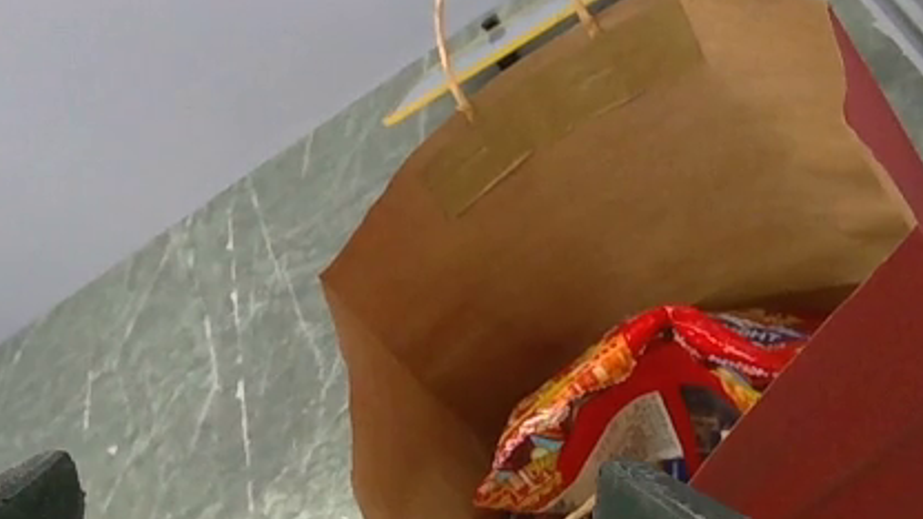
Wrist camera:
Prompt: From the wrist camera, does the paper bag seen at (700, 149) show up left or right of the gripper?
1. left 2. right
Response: 2

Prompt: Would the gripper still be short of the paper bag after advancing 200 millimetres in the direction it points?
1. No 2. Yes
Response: 2

